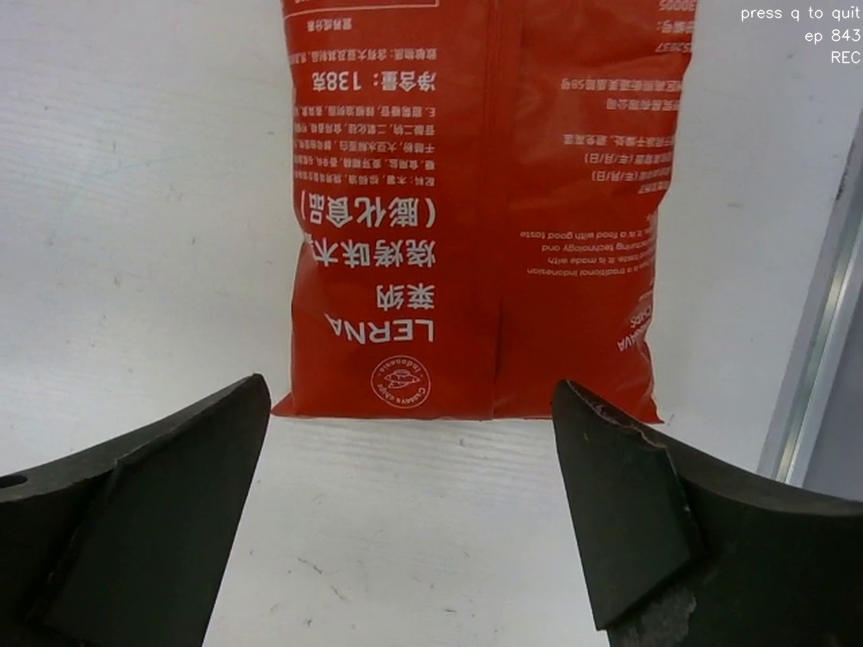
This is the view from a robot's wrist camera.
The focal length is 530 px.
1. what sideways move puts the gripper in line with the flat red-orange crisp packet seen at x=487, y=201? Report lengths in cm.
2.5cm right or so.
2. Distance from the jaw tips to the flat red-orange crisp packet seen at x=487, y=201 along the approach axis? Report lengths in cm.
Estimated 6.7cm.
